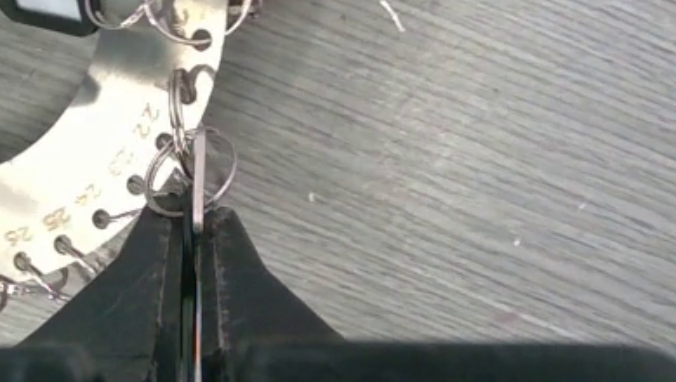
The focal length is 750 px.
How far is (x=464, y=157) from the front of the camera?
20.3cm

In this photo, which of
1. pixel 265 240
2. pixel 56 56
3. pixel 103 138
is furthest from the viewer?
pixel 265 240

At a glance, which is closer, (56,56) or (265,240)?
(56,56)

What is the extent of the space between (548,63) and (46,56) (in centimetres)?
12.7

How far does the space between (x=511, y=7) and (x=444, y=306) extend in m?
0.082

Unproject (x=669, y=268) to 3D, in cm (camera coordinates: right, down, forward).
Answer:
(8.7, 2.0, 22.0)

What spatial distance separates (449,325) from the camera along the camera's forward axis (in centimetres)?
21.9

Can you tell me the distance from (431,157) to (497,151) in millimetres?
17

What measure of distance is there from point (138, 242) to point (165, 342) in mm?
40

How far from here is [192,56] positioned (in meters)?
0.148

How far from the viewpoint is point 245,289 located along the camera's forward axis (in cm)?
9.8

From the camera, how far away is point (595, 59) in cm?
19.9

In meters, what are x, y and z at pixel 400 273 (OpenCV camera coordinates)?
(0.016, 0.022, 0.212)

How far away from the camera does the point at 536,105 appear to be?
201mm

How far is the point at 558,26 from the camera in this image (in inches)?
7.69

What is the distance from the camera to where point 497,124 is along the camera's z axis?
0.202 metres
